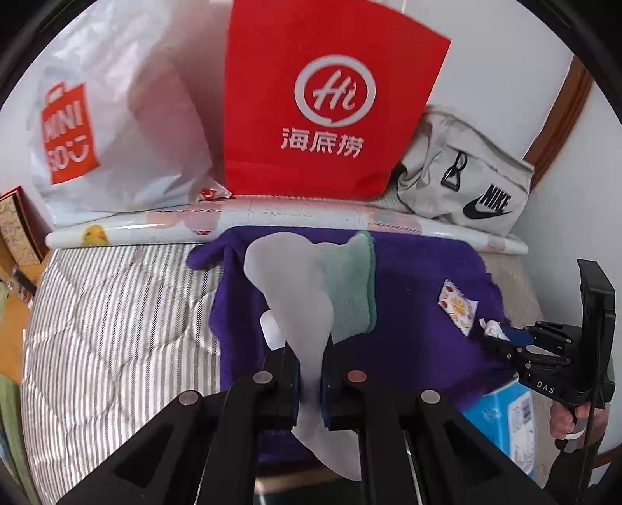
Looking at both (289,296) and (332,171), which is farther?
(332,171)

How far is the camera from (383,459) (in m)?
0.04

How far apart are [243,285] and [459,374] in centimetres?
25.5

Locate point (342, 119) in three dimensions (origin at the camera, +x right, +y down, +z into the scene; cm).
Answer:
(3.9, -16.4, 22.2)

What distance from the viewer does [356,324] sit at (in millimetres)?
142

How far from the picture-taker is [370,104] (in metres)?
0.21

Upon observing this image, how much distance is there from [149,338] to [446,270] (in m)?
0.36

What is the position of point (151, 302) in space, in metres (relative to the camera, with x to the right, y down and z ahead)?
(-0.156, 0.033, 0.200)

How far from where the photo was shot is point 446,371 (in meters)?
0.21

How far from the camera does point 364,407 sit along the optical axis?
6.2cm

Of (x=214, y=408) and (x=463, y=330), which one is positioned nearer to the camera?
(x=214, y=408)

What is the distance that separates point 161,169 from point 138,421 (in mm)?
241

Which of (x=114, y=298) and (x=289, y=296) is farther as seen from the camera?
(x=114, y=298)

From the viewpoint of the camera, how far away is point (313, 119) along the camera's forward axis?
0.22 m

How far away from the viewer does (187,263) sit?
0.713 ft

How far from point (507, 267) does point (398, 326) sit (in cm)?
35.3

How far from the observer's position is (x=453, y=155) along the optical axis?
0.900 ft

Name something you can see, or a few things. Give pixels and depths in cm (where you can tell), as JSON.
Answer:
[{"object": "grey Nike bag", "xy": [463, 183], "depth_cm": 28.8}, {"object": "red paper bag", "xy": [323, 100], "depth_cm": 20.0}, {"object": "rolled sheet", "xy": [271, 218], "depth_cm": 23.8}, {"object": "white Miniso bag", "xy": [104, 129]}, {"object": "green cuff", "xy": [352, 291], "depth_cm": 14.0}, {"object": "purple towel", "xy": [413, 341], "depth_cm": 22.9}]
